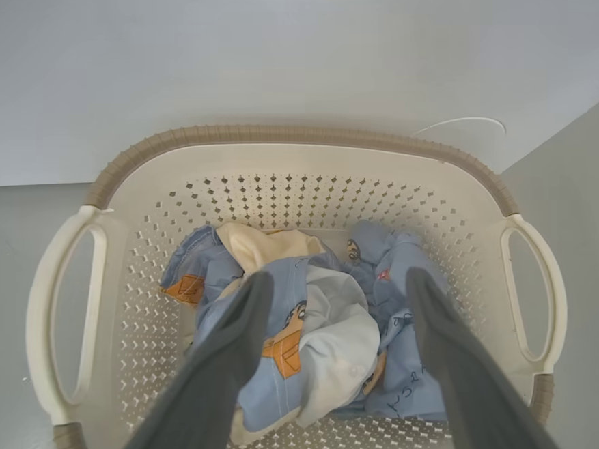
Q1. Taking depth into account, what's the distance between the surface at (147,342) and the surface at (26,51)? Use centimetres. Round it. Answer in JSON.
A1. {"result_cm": 19}

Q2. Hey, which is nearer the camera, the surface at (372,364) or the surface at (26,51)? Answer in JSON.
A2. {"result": "surface at (26,51)"}

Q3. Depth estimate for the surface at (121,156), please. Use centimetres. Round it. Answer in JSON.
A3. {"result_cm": 22}

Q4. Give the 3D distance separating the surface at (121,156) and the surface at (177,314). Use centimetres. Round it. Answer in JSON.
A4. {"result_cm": 14}

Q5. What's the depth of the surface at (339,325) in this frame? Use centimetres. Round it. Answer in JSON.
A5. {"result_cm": 22}

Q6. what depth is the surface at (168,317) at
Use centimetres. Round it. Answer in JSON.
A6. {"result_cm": 28}

